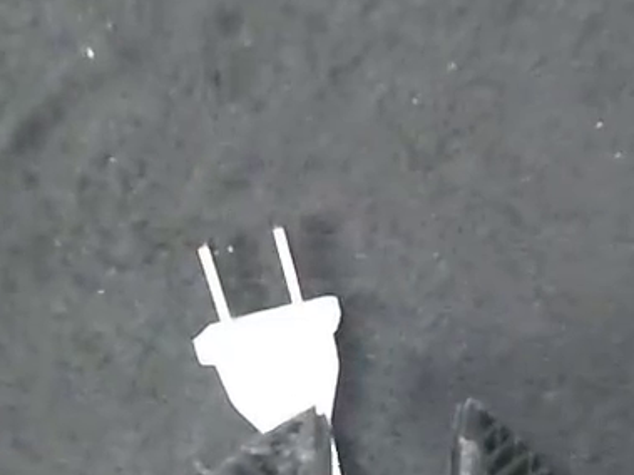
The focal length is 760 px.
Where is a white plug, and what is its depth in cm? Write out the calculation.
Pixel: (273, 357)
Endpoints: (206, 327), (335, 331)
Apparent size = sqrt((335 - 206)**2 + (331 - 327)**2) = 129 px
Actual size ~ 2.3 cm
Depth = focal length * actual size / apparent size = 760 * 2.3 / 129 = 13.6 cm
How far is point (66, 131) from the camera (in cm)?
12.6
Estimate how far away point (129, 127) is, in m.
0.126
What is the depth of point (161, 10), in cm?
12.1
